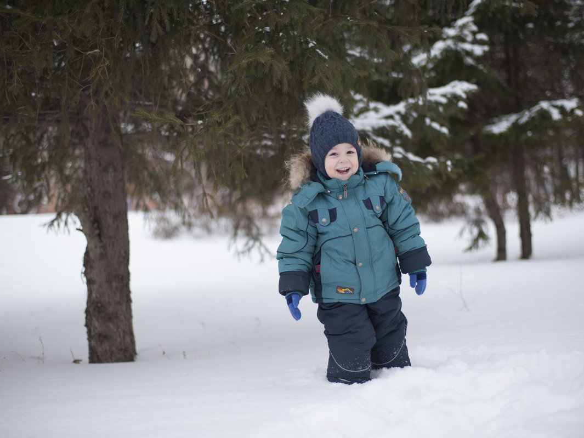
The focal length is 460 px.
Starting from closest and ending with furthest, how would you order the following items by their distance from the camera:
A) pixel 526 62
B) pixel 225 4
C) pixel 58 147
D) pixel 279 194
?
1. pixel 225 4
2. pixel 58 147
3. pixel 279 194
4. pixel 526 62

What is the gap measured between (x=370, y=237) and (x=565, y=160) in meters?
18.3

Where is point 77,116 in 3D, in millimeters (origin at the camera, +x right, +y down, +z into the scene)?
(-2072, -992, 4519)

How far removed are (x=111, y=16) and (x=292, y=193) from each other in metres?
1.79

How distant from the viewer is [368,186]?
9.48ft

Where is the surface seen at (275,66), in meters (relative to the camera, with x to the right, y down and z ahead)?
(-0.11, -1.00, 3.03)

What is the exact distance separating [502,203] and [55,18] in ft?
58.4

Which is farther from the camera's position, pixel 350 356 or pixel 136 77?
pixel 136 77

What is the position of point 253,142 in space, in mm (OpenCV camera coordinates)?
(-384, -772, 4655)

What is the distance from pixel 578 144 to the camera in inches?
354

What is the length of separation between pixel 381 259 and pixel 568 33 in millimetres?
8444

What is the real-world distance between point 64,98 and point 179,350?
3.27m

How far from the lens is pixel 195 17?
3504mm

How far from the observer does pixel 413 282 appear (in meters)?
2.87

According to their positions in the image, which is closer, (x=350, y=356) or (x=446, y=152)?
(x=350, y=356)

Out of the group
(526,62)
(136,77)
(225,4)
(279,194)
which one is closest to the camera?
(225,4)

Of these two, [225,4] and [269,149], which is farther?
[269,149]

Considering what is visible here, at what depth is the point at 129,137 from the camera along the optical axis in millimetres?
4787

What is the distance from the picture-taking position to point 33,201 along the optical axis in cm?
672

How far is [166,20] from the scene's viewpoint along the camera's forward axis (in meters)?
3.11

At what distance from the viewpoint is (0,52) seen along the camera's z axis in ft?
11.1

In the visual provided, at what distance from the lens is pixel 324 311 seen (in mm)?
2822

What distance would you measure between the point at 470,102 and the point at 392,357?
7.98 meters
